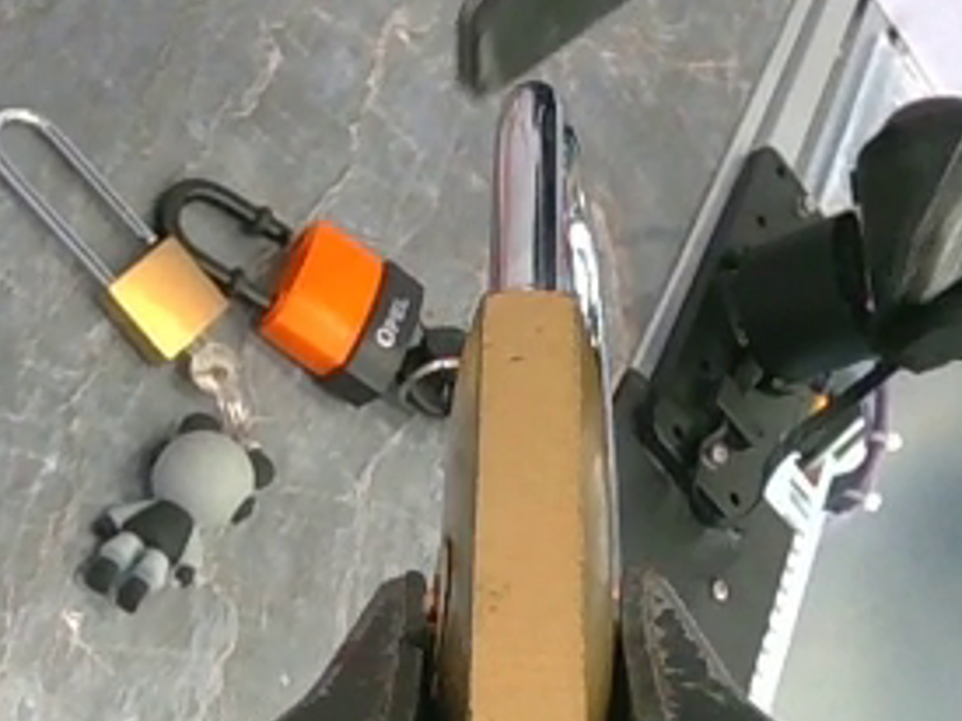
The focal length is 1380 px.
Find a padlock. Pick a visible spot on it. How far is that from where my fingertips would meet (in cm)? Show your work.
Where the fingertips would meet: pixel (533, 593), depth ≈ 14.9 cm
Padlock: pixel (159, 295), depth ≈ 38.1 cm
Ahead = object depth − fingertip depth = 38.1 − 14.9 = 23.2 cm
Right of the fingertips ≈ -10.7 cm
Down from the fingertips ≈ -5.4 cm
Distance = √(ahead² + right² + down²) = √(23.2² + (-10.7)² + (-5.4)²) = 26.1 cm
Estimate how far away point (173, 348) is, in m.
0.38
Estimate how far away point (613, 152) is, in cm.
57.9
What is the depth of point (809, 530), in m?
0.61
